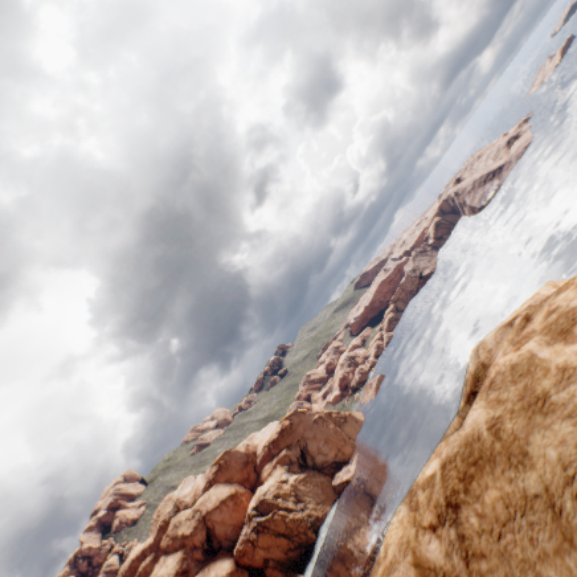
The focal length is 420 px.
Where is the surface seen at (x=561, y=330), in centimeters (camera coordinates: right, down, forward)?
(210, 32, 318)

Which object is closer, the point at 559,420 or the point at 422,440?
the point at 559,420

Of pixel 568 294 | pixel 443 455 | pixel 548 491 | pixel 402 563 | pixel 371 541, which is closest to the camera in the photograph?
pixel 548 491

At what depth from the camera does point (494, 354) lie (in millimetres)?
4584

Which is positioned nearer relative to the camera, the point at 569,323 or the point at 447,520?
the point at 569,323

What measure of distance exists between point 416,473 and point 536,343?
76.5 metres

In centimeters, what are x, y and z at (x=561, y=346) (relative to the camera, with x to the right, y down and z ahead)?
(202, 43, 307)

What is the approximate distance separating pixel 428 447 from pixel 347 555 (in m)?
24.7

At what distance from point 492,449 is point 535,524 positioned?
2.29 feet

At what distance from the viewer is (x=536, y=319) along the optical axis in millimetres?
3755

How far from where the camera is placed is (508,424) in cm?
326

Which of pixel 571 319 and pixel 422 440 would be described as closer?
pixel 571 319

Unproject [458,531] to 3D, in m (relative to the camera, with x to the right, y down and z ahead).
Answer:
(1.38, 1.96, 3.40)

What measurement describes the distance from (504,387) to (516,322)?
0.89m

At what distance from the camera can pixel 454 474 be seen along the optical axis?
12.2 feet

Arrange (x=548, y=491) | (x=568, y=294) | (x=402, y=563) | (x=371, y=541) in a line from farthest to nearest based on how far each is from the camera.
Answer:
1. (x=371, y=541)
2. (x=402, y=563)
3. (x=568, y=294)
4. (x=548, y=491)

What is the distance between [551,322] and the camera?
3.43 metres

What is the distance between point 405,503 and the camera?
4450 mm

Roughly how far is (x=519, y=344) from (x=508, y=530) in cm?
153

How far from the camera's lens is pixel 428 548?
362 cm

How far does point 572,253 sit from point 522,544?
78.3m

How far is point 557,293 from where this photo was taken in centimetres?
365

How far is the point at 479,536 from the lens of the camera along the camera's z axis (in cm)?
319
